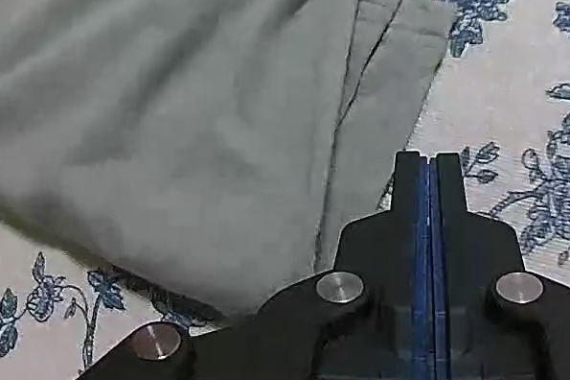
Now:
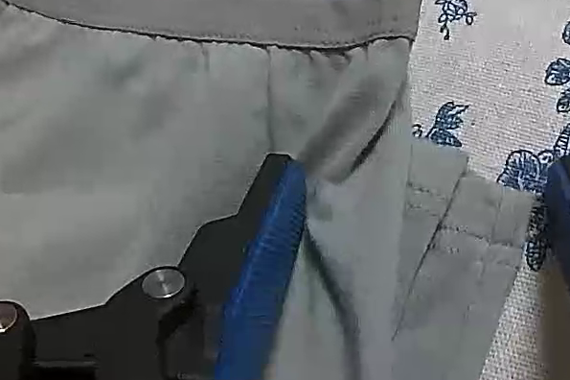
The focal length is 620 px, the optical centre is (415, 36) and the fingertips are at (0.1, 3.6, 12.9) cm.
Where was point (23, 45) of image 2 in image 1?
out of view
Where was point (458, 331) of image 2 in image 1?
[398, 96]
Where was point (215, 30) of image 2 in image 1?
out of view
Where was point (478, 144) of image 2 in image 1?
out of view
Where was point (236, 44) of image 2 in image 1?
out of view
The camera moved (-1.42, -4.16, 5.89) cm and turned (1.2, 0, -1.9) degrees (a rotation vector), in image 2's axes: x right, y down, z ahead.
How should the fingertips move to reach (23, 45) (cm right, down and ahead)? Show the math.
Same point in image 1: out of view, so can't triangulate
Depth ≈ 16.7 cm
Right of the camera ≈ -12.4 cm
Down from the camera ≈ 0.3 cm
Offset = (right, down, depth) − fingertips = (-12.4, 0.3, 16.7) − (0.1, 3.6, 12.9) = (-12.5, -3.3, 3.8) cm
If I closed now, would that point be between the fingertips? no
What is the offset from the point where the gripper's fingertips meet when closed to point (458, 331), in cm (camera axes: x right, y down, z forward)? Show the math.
Same point in image 1: (398, 96)
Lens distortion: too large to triangulate
Depth ≈ 11.9 cm
Right of the camera ≈ 0.9 cm
Down from the camera ≈ 6.2 cm
Offset = (right, down, depth) − fingertips = (0.9, 6.2, 11.9) − (0.1, 3.6, 12.9) = (0.8, 2.6, -1.0) cm
If I closed now, would that point be between the fingertips? no
